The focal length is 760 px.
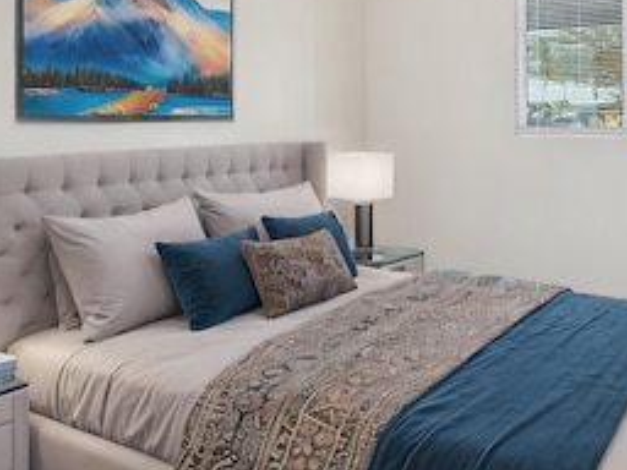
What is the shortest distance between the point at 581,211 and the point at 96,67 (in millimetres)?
2877

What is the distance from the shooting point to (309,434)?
81.8 inches

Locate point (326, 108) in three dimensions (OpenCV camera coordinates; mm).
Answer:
(86, -829, 4845)

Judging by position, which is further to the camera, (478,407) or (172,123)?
(172,123)

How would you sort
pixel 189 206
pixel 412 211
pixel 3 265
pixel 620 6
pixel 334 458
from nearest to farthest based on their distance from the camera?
pixel 334 458
pixel 3 265
pixel 189 206
pixel 620 6
pixel 412 211

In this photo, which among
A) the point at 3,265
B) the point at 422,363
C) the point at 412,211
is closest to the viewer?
the point at 422,363

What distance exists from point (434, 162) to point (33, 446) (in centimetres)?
309

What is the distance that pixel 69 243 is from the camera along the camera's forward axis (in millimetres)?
2860

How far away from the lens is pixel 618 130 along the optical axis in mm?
4356

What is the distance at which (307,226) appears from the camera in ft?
11.4

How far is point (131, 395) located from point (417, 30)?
3317mm

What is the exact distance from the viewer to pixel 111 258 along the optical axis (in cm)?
287

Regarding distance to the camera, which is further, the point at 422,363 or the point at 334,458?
the point at 422,363

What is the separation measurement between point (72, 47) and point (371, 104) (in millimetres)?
2467

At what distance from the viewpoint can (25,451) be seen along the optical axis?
257cm

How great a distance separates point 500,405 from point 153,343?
3.98 ft

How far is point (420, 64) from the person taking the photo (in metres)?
4.92

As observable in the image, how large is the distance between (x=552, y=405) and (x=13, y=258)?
6.44 ft

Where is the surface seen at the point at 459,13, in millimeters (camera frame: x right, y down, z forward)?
(934, -1427, 4720)

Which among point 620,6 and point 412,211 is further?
point 412,211

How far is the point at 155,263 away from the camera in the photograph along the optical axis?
9.84ft

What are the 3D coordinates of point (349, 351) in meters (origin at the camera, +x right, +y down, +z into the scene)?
(0.11, 0.36, 2.51)

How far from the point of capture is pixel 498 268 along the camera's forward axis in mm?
4797
